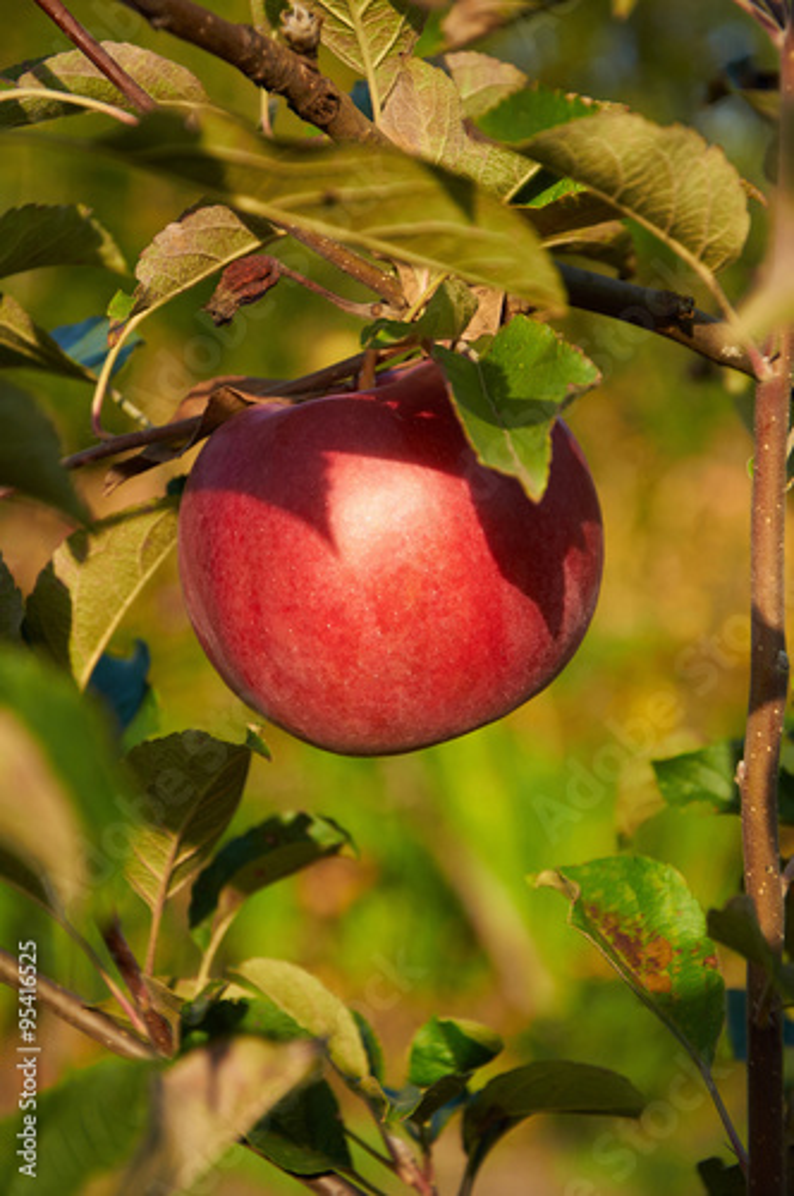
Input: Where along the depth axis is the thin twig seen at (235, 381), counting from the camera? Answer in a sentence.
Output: It's 40.3cm away.
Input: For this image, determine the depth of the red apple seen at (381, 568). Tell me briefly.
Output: Depth: 36.6cm.
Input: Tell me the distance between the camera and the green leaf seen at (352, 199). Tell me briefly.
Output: Around 28.4cm.
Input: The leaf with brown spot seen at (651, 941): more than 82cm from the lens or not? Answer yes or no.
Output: No
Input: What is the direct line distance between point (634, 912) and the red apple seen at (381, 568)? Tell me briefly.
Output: Somewhere around 8.6cm.
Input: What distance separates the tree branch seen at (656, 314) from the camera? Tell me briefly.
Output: Roughly 34.0cm.
